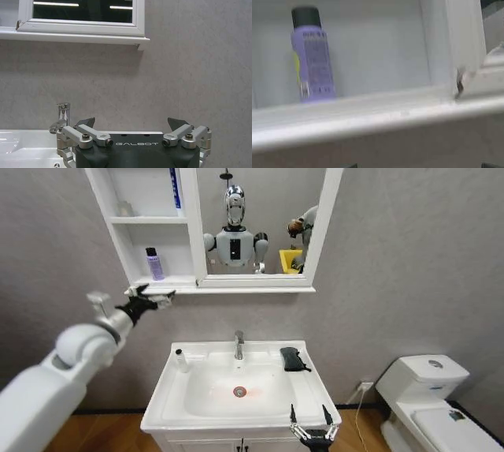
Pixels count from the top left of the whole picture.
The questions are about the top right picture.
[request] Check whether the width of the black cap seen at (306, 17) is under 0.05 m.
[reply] yes
